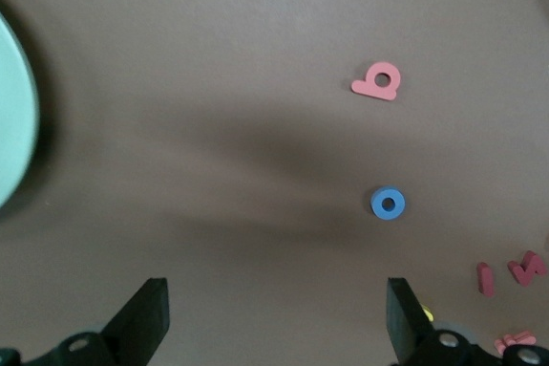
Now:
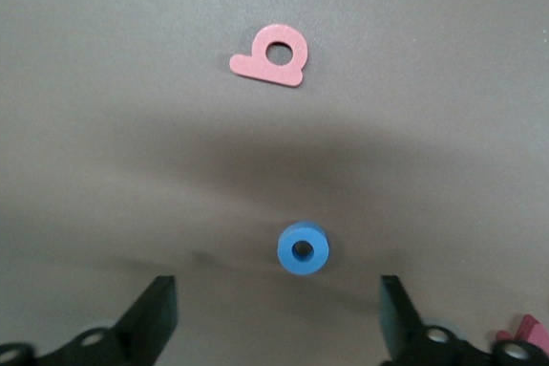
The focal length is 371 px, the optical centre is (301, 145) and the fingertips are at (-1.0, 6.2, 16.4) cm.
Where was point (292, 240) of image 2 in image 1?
[382, 197]
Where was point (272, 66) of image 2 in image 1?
[378, 88]
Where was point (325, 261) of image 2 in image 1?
[401, 211]
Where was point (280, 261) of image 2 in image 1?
[373, 211]
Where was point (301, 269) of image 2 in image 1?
[386, 216]
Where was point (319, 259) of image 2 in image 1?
[398, 210]
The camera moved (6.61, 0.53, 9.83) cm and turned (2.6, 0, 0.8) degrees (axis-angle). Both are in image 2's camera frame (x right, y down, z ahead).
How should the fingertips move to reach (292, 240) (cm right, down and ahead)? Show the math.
In image 1: (382, 197)
Lens distortion: small
Without the rotation = (382, 197) rotated by (-2.6, 0, -0.8) degrees = (383, 213)
Parallax in x = 383 - 292 = 91 px
Pixels from centre = 383 - 301 = 82 px
Depth = (focal length * move right - pixels from centre * move ahead) / parallax = (371 * 6.61 - 82 * 9.83) / 91 = (2452.31 - 806.06) / 91 = 1646.25 / 91 = 18.1 cm
Right of the camera = (x - centre x) * depth / focal length = (292 - 301) * 18.1 / 371 = -0.4 cm
Down from the camera = (y - centre y) * depth / focal length = (240 - 145) * 18.1 / 371 = 4.6 cm
From the fingertips = (right, down, depth) - fingertips = (-0.4, 4.6, 18.1) - (-1.0, 6.2, 16.4) = (0.6, -1.6, 1.7) cm
Would closing now pinch that exact spot? no
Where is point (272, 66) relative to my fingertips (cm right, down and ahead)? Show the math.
In image 1: (378, 88)
Lens distortion: small
Without the rotation = (378, 88) rotated by (-2.6, 0, -0.8) degrees = (377, 104)
Parallax in x = 377 - 272 = 105 px
Pixels from centre = 377 - 301 = 76 px
Depth = (focal length * move right - pixels from centre * move ahead) / parallax = (371 * 6.61 - 76 * 9.83) / 105 = (2452.31 - 747.08) / 105 = 1705.23 / 105 = 16.2 cm
Right of the camera = (x - centre x) * depth / focal length = (272 - 301) * 16.2 / 371 = -1.3 cm
Down from the camera = (y - centre y) * depth / focal length = (66 - 145) * 16.2 / 371 = -3.4 cm
From the fingertips = (right, down, depth) - fingertips = (-1.3, -3.4, 16.2) - (-1.0, 6.2, 16.4) = (-0.3, -9.6, -0.2) cm
Would closing now pinch that exact spot? no
